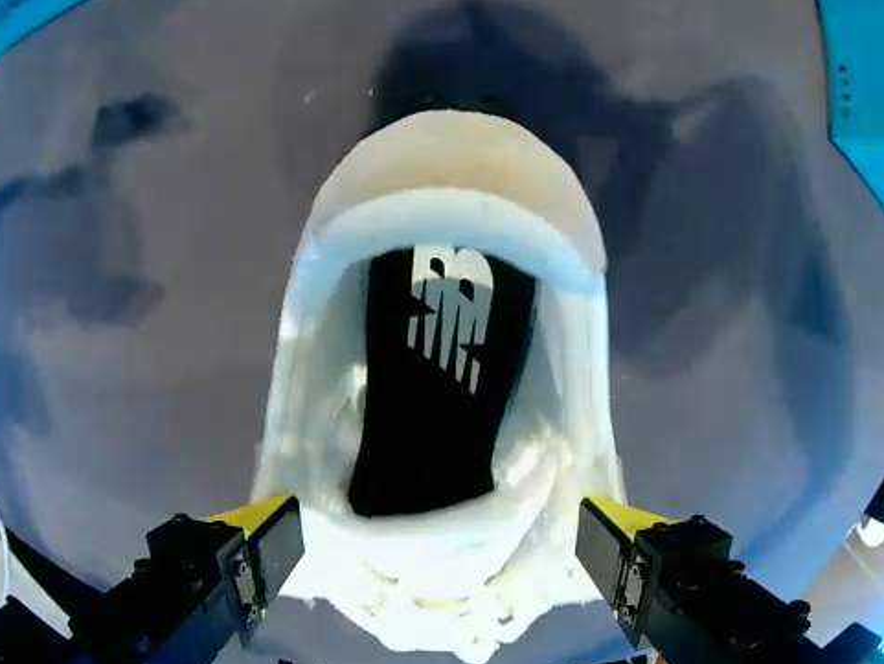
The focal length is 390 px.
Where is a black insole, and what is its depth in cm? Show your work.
Location: (425, 377)
Endpoints: (367, 381), (512, 394)
Size in pixels = √((512 − 367)² + (394 − 381)²) = 146 px
Real size ≈ 5.4 cm
Depth = focal length × real size / size in pixels = 390 × 5.4 / 146 = 14.4 cm
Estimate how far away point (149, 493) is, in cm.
22.2
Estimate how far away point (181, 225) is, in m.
0.15
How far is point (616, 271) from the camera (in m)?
0.17
